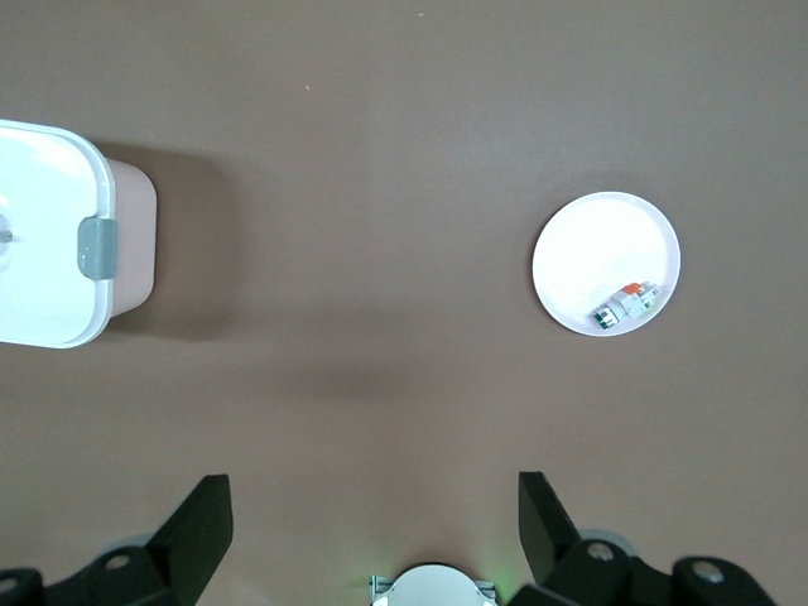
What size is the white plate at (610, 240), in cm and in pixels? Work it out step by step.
Actual span ~ 18.6 cm
Opposite edges: (533, 264), (679, 264)
Span in the image = 679 - 533 = 146 px
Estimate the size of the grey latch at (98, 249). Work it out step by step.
Actual span ~ 6.4 cm
Opposite edges: (98, 219), (98, 279)
Span in the image = 279 - 219 = 60 px
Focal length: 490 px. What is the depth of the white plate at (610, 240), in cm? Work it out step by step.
Depth = focal length * actual span / span in the image = 490 * 18.6 / 146 = 62.4 cm
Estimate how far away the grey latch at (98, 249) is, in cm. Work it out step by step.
Depth = focal length * actual span / span in the image = 490 * 6.4 / 60 = 52.3 cm
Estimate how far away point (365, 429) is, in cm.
69.6
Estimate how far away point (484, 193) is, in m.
0.63
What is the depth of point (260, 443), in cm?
70.9
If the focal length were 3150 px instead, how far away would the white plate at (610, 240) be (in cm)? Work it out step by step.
Depth = focal length * actual span / span in the image = 3150 * 18.6 / 146 = 401.3 cm
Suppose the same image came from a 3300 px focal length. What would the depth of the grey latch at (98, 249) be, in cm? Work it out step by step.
Depth = focal length * actual span / span in the image = 3300 * 6.4 / 60 = 352.0 cm
